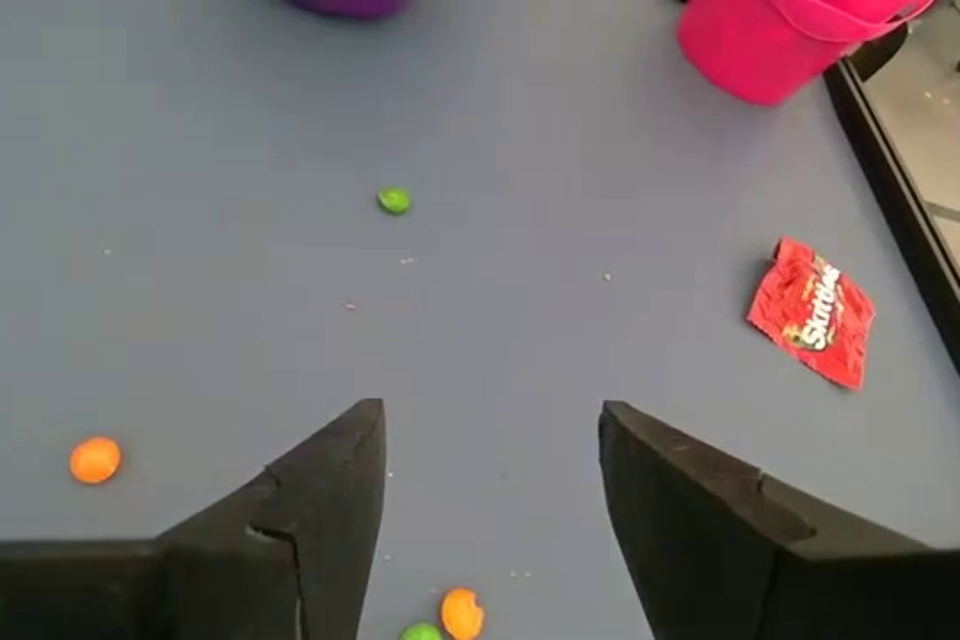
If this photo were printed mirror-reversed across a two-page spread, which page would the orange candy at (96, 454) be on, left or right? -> right
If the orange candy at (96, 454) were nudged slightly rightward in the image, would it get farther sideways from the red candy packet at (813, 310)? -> no
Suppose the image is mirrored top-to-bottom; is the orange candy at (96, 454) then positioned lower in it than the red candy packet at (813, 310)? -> no
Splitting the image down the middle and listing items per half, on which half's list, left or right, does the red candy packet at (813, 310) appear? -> right
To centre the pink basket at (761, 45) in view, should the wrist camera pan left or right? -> right
